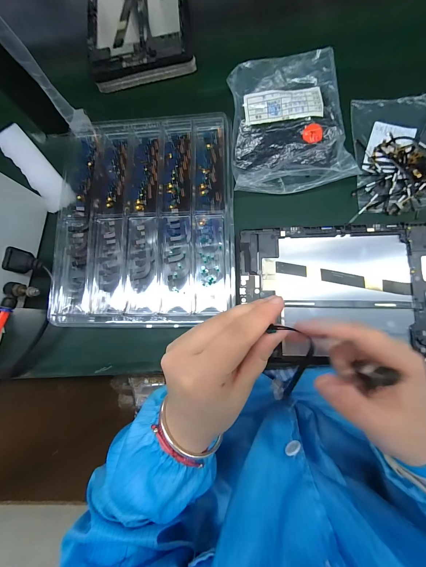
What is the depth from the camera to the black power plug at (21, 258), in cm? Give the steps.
Opposite edges: (3, 257), (41, 267)
Physical size across the view ≈ 5.0 cm
Apparent size = √((41 − 3)² + (267 − 257)²) = 39 px
Focal length ≈ 230 px
Depth = focal length × physical size / apparent size = 230 × 5.0 / 39 = 29.5 cm
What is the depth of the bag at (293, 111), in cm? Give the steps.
Opposite edges: (275, 58), (299, 192)
Physical size across the view ≈ 17.4 cm
Apparent size = √((299 − 275)² + (192 − 58)²) = 136 px
Depth = focal length × physical size / apparent size = 230 × 17.4 / 136 = 29.4 cm
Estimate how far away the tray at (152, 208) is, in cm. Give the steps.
Opposite edges: (140, 120), (140, 326)
Physical size across the view ≈ 26.1 cm
Apparent size = 326 − 120 = 206 px
Depth = focal length × physical size / apparent size = 230 × 26.1 / 206 = 29.1 cm
